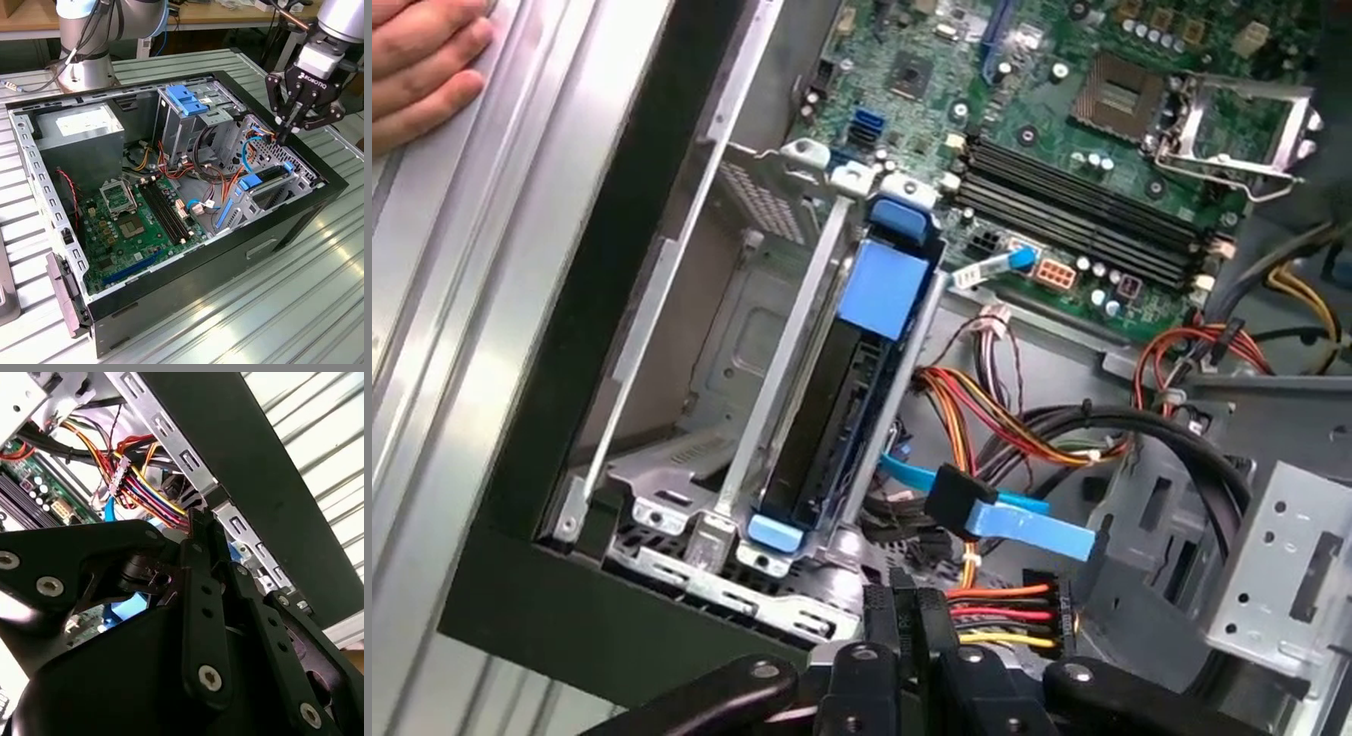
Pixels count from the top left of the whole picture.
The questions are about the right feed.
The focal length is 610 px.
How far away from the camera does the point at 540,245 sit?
348mm

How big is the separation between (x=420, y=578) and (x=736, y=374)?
0.224m

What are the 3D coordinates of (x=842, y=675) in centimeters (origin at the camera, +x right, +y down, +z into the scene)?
(-0.3, 5.1, 10.2)

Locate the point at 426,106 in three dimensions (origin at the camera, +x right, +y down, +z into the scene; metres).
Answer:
(-0.237, -0.146, 0.325)

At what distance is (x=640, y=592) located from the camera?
17.3cm

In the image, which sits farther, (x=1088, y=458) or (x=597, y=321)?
(x=1088, y=458)

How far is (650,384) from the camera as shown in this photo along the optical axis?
26.1cm

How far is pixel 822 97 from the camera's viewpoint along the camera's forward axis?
1.048ft

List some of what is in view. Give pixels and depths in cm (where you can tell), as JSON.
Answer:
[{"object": "blue data cable", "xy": [1017, 521]}, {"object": "disk", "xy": [833, 412], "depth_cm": 19.2}]

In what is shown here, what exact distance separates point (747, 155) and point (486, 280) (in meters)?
0.242

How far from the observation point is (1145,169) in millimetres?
325

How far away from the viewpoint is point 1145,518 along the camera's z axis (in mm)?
285

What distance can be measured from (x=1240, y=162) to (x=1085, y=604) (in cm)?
25.3

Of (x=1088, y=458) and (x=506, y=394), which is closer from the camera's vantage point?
(x=1088, y=458)

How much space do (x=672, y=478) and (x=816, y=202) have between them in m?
0.114

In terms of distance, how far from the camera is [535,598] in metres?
0.173

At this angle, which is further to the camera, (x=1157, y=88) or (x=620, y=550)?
(x=1157, y=88)

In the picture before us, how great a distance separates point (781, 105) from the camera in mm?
297
